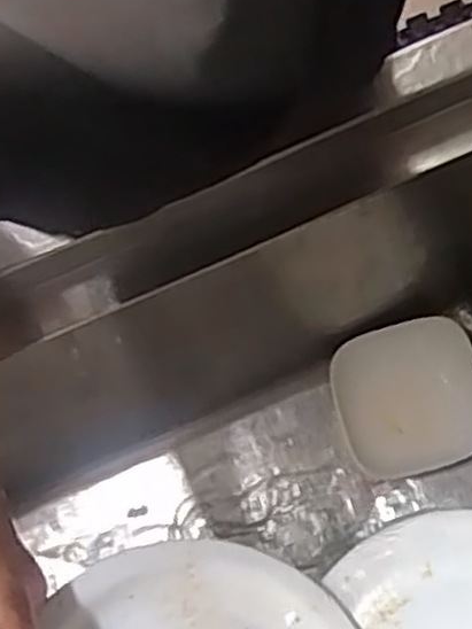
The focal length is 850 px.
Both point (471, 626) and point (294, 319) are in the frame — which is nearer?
point (471, 626)

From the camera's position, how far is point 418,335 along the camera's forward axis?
0.847 m

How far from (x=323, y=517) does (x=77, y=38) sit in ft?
2.221

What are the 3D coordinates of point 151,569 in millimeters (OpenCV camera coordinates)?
(-53, 163, 540)

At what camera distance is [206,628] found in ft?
1.743

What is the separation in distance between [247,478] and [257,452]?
0.094 ft

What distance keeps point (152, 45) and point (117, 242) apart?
1.237ft

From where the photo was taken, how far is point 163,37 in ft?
0.967

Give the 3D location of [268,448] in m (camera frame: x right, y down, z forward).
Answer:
(0.035, 0.144, 0.902)

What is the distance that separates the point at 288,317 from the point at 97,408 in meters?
0.226

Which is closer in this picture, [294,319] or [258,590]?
[258,590]

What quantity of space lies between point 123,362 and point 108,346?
25 millimetres

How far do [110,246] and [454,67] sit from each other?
0.924 feet

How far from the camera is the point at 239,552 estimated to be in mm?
559

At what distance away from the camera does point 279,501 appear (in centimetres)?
88.4

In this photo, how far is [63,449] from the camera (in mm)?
906

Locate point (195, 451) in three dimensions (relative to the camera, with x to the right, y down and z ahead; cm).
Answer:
(-4.2, 14.8, 91.3)

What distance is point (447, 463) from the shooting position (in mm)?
832

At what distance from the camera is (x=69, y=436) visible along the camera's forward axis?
0.912 meters

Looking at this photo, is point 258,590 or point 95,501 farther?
point 95,501

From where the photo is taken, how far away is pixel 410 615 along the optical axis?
536mm
